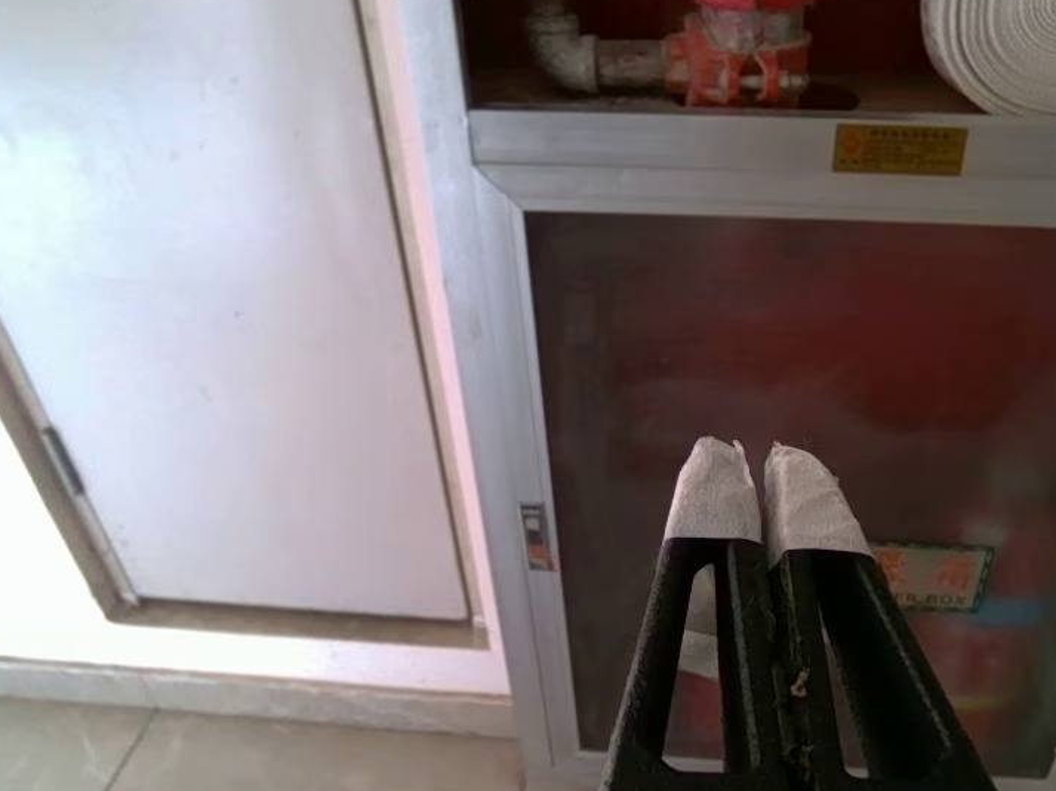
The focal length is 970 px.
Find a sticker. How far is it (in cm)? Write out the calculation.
Position in the image: (879, 147)
Endpoints: (834, 147), (965, 151)
Span in the image = √((965 - 834)² + (151 - 147)²) = 131 px
Real span ≈ 9.3 cm
Depth = focal length · real span / span in the image = 970 · 9.3 / 131 = 68.9 cm
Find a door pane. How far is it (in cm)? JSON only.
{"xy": [976, 359], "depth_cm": 79.9}
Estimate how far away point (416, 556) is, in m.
1.308
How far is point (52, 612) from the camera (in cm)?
141.1
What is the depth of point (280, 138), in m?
0.961
